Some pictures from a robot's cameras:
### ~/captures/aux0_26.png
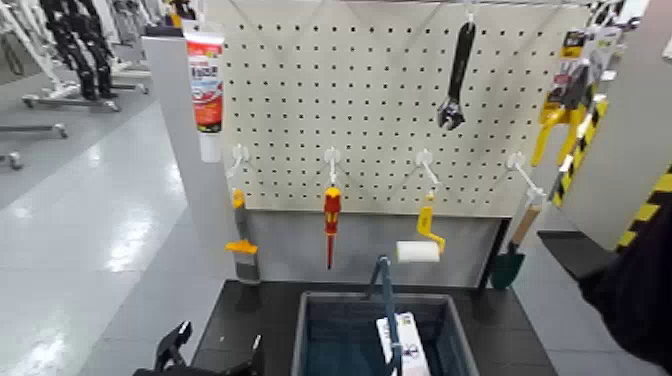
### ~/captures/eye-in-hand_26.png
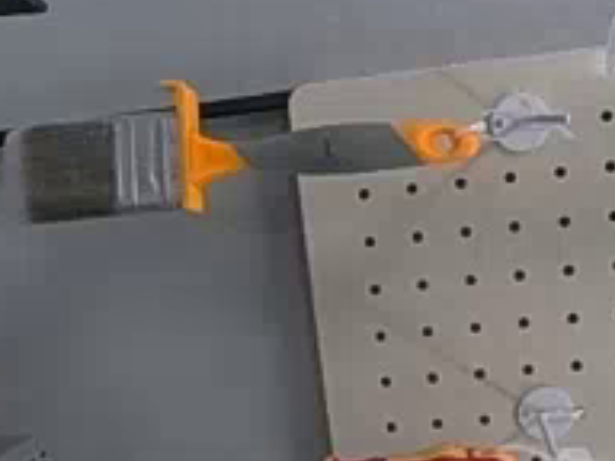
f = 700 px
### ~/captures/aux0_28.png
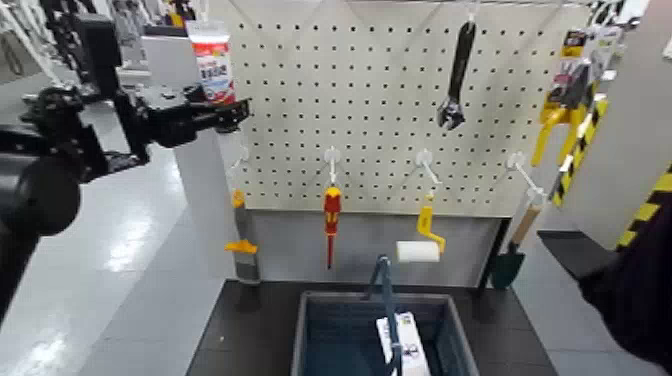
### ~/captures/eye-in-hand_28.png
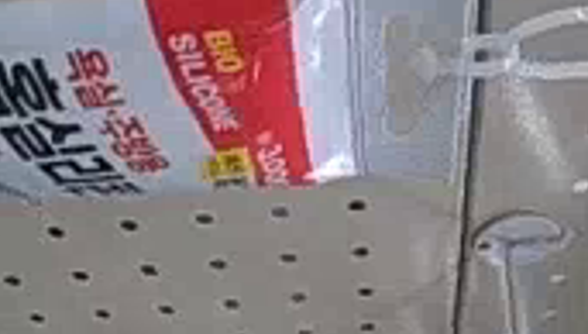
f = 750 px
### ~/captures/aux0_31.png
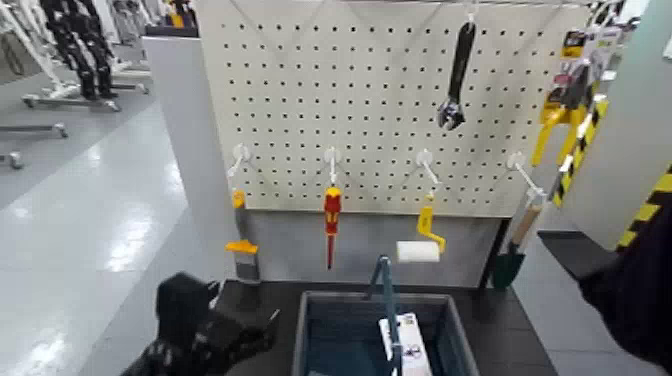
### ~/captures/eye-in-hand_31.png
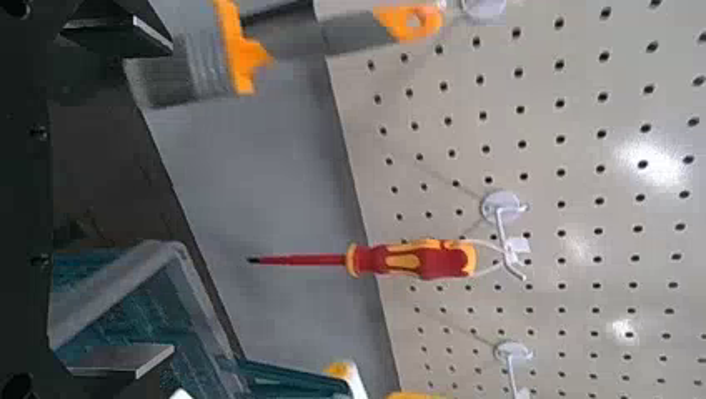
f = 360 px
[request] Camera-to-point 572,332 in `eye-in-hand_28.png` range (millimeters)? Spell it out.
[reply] Three hundred fifty millimetres.
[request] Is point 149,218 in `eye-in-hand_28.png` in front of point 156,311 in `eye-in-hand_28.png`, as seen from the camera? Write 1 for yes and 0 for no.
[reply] 1
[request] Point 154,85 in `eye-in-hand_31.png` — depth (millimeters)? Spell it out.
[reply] Two hundred seventy-four millimetres.
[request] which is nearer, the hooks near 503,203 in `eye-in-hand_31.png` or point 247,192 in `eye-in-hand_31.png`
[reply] The hooks near 503,203 in `eye-in-hand_31.png`.
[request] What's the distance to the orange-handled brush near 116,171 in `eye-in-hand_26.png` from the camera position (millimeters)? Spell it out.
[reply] Three hundred fifty-five millimetres.
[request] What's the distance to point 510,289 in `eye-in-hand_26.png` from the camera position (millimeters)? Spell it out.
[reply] Four hundred four millimetres.
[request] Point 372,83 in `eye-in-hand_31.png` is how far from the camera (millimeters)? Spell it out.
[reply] Three hundred seventeen millimetres.
